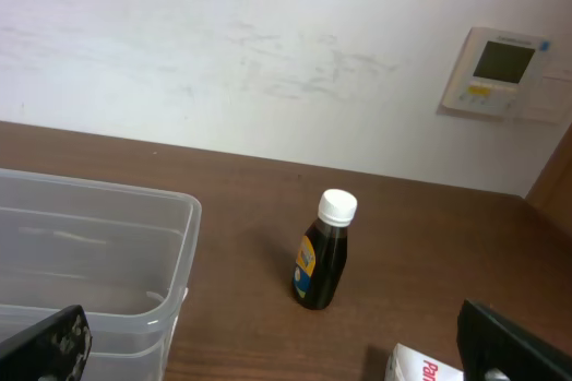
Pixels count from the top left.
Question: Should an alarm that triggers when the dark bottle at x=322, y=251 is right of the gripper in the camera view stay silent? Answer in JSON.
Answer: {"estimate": "no"}

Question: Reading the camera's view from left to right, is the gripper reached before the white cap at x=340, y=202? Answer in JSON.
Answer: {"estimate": "yes"}

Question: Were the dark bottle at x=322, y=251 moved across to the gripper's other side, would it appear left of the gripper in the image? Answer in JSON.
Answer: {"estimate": "yes"}

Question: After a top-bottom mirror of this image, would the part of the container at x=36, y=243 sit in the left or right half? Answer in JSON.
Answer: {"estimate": "left"}

